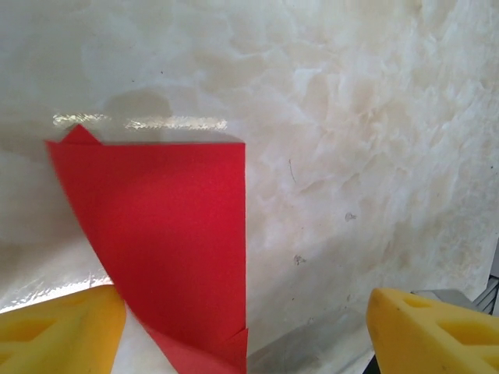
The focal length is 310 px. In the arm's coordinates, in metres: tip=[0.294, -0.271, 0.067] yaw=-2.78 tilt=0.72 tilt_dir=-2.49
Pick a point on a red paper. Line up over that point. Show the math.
Red paper: at (160, 209)
Going straight down, the gripper lands at: (175, 248)
Error right in the picture ≈ -0.005 m
Error up in the picture ≈ 0.017 m
Picture right, in the arm's axes = (cos(yaw), sin(yaw)) = (cos(-2.78), sin(-2.78)) = (-0.935, -0.354)
Picture up, in the arm's axes = (-sin(yaw), cos(yaw)) = (0.354, -0.935)
Move = error right × picture right + error up × picture up = -0.005 × (-0.935, -0.354) + 0.017 × (0.354, -0.935) = (0.011, -0.014) m
Goal = tip + move = (0.294, -0.271) + (0.011, -0.014) = (0.305, -0.285) m
Length of the move = √(0.011² + (-0.014)²) = 0.018 m
Lined up already (within 0.02 m)? 0.018 < 0.02, so yes
